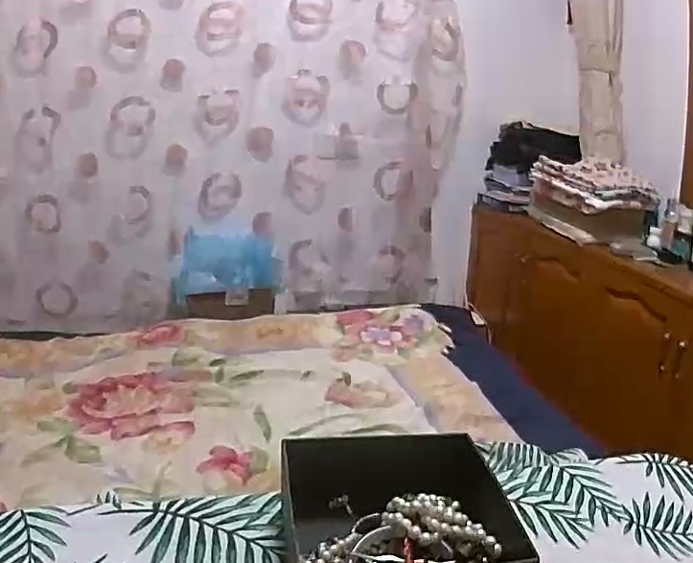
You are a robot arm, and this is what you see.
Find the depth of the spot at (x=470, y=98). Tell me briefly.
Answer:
I'd say 2.27 meters.
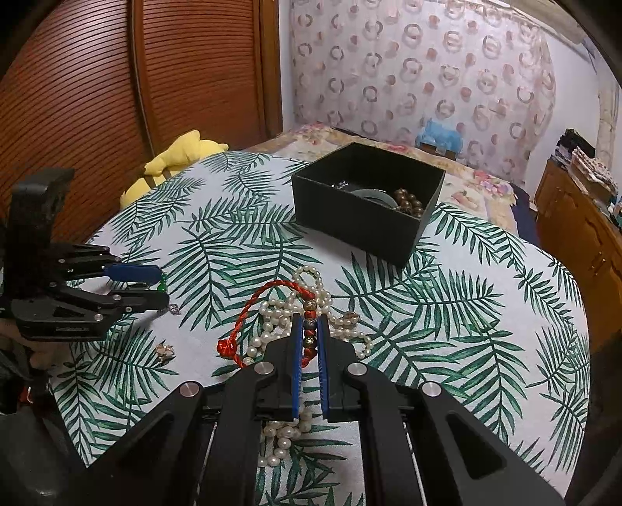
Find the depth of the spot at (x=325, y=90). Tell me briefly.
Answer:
I'd say 1.76 meters.
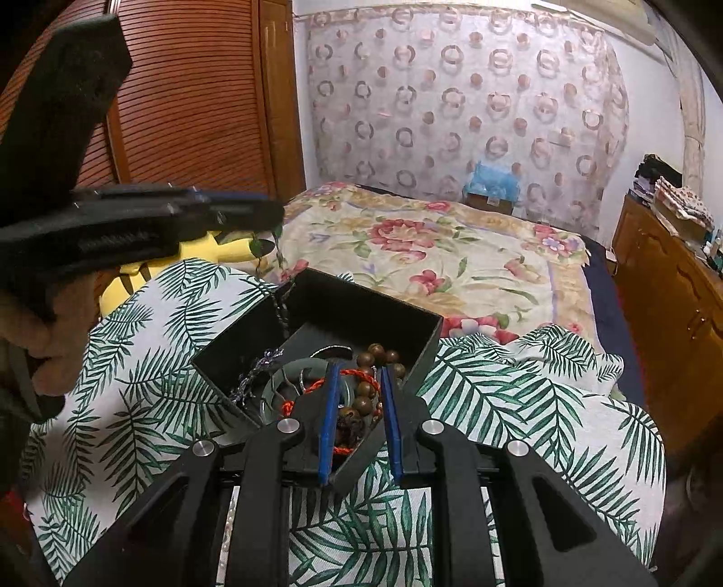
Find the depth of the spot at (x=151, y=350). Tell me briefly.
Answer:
I'd say 0.25 meters.
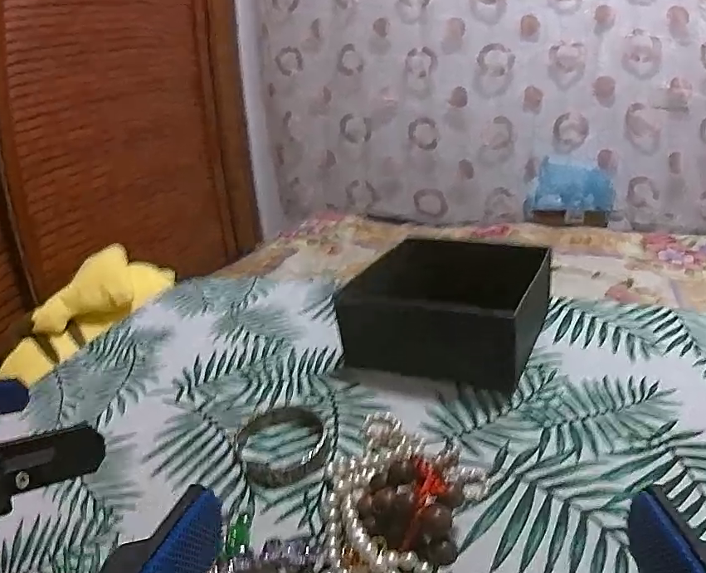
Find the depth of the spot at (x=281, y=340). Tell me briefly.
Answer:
I'd say 0.43 meters.
